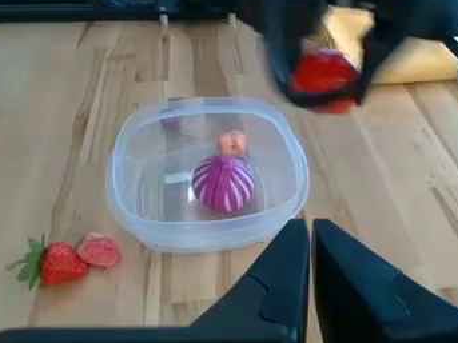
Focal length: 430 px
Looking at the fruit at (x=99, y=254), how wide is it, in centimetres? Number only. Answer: 3
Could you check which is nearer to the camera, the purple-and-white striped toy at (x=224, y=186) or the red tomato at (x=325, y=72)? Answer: red tomato
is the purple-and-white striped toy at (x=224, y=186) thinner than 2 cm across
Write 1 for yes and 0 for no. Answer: 0
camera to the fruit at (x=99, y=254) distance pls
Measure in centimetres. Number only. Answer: 35
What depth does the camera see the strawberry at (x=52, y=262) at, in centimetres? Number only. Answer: 33
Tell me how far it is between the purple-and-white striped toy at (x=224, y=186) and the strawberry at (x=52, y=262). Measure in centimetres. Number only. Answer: 15
